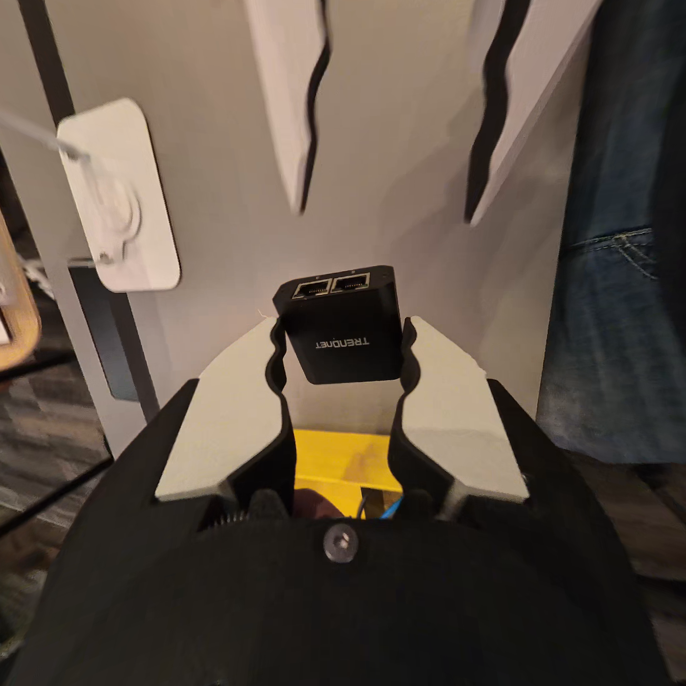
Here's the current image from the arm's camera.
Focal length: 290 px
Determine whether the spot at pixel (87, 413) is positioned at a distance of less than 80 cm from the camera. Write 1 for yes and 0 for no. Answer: 0
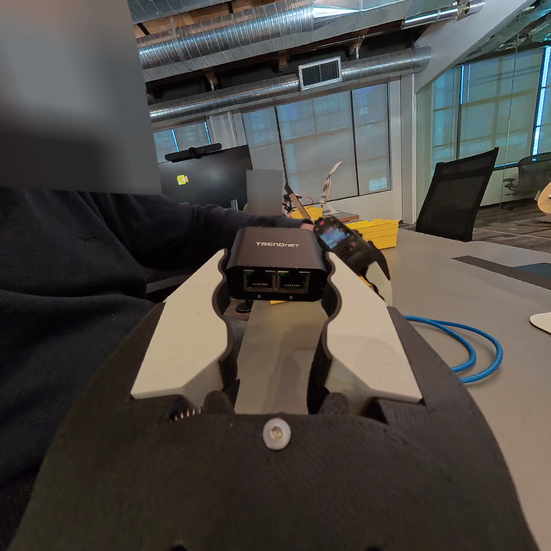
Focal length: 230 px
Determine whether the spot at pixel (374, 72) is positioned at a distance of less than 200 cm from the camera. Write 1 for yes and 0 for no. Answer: 0
